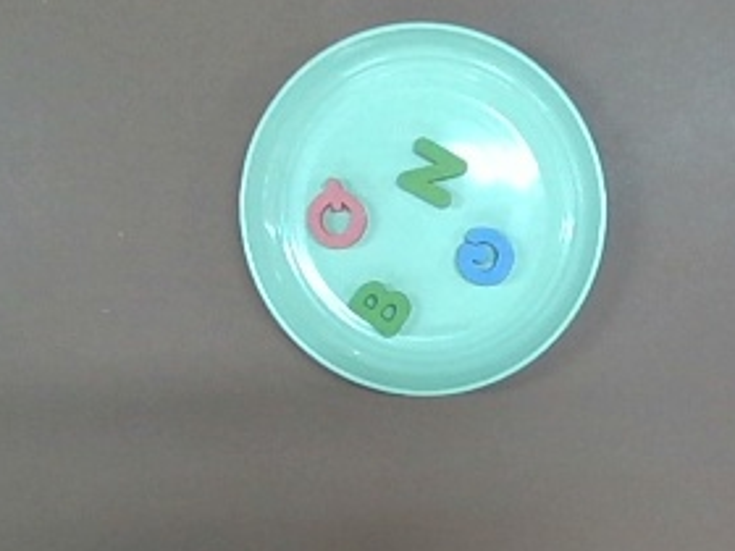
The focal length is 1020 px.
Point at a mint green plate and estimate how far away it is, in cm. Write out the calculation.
Pixel: (423, 192)
Edge pixels: (422, 24), (422, 394)
Apparent span = 394 - 24 = 370 px
Real span ≈ 19.9 cm
Depth = focal length × real span / apparent span = 1020 × 19.9 / 370 = 54.9 cm
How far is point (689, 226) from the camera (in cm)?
57.1
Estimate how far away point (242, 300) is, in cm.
58.4
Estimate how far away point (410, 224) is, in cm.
57.1
